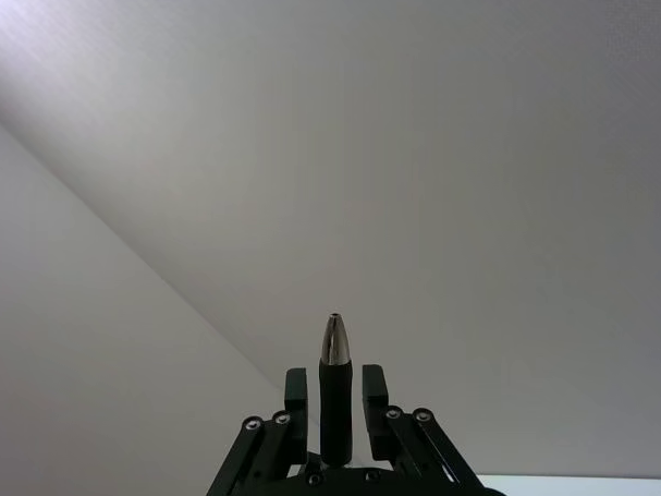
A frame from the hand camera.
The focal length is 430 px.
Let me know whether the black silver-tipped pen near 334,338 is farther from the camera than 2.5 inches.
Yes
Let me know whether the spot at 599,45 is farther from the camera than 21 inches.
No
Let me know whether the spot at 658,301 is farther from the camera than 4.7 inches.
Yes
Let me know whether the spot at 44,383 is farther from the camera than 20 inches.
Yes
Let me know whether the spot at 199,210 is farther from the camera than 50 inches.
No
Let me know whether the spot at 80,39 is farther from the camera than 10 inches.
Yes
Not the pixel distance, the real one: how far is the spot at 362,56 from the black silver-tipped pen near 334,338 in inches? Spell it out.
Nine inches
